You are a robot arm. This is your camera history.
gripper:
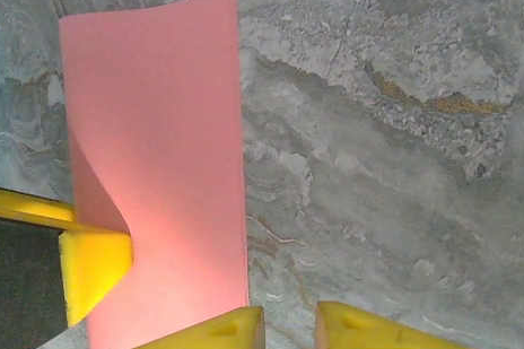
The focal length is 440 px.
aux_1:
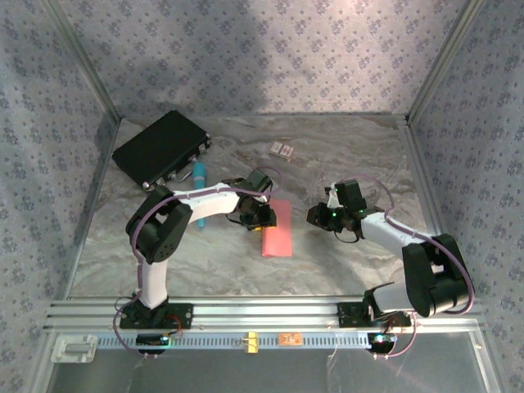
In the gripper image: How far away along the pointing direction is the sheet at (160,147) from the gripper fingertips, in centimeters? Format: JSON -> {"result_cm": 10.2}
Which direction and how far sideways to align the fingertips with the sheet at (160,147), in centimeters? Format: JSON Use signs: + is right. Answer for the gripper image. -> {"right_cm": -5.4}
